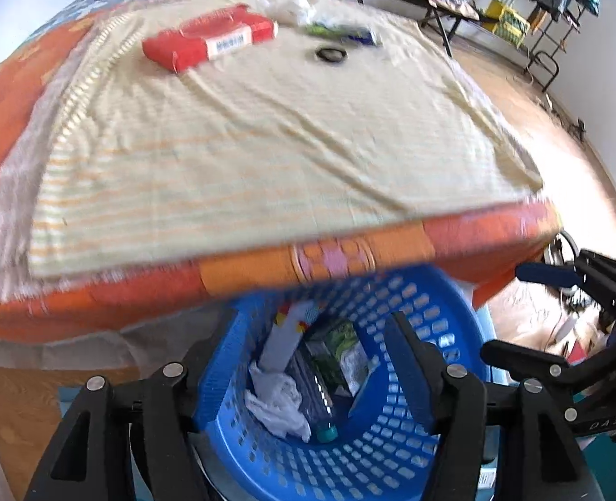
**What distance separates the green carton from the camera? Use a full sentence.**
The range from the camera to the green carton is 37.5 centimeters.

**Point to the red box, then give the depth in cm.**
(208, 41), 20.5 centimeters

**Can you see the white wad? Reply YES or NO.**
YES.

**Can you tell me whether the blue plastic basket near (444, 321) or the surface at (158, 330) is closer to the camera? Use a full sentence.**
When the blue plastic basket near (444, 321) and the surface at (158, 330) are compared by distance to the camera, the closer is the blue plastic basket near (444, 321).

